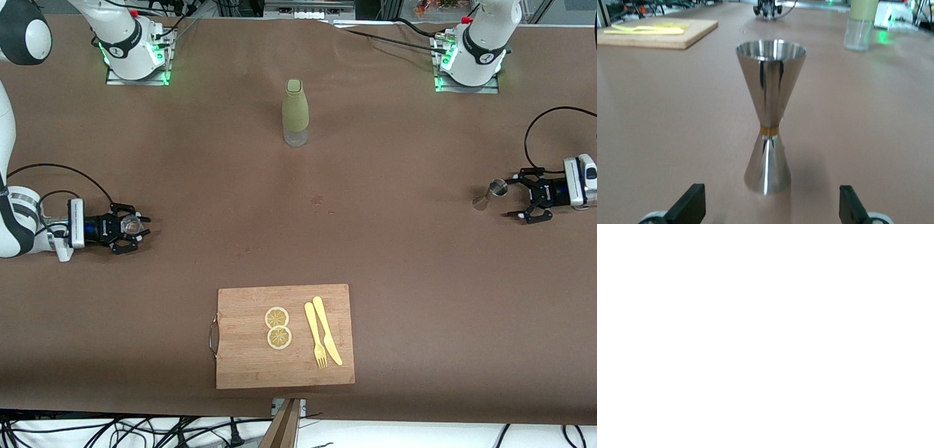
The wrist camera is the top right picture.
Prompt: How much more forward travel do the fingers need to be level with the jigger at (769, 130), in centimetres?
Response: 1.1 centimetres

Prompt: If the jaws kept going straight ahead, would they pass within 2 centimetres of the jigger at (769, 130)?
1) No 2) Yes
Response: 1

